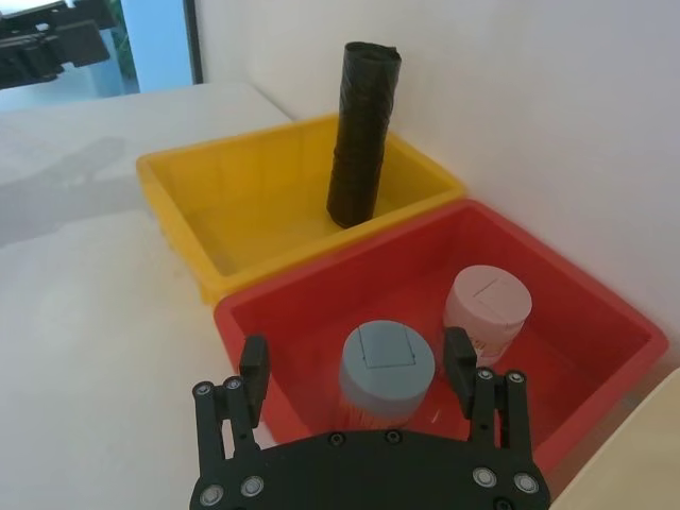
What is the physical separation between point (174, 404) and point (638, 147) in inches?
13.29

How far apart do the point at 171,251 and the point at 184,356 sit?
0.367ft

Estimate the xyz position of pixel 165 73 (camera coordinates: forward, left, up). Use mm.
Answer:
(1091, 465, 477)

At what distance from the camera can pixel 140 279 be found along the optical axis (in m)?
0.35

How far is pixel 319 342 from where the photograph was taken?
311mm

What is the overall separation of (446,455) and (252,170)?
0.36 m

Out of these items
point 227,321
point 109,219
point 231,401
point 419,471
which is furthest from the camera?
point 109,219

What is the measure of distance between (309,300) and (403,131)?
22.0 centimetres

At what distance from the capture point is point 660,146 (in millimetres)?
246

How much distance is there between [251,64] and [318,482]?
657 millimetres

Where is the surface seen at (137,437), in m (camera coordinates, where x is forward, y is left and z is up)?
(0.258, 0.127, -0.114)

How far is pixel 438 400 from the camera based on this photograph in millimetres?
288

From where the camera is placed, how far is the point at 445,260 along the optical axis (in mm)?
377

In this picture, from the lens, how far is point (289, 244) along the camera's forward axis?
0.39 meters

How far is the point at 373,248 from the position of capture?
30.3 cm

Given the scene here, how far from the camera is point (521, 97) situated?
0.31 m

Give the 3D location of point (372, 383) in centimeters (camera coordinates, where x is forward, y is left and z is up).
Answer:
(20.6, -1.5, -6.3)

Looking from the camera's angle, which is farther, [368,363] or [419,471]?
[368,363]

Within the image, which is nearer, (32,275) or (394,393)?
(394,393)

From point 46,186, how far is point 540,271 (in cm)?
47.1

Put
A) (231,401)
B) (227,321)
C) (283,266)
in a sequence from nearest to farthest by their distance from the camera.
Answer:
1. (231,401)
2. (227,321)
3. (283,266)

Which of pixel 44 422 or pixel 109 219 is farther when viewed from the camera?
pixel 109 219

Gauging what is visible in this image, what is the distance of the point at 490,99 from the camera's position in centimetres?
32.7
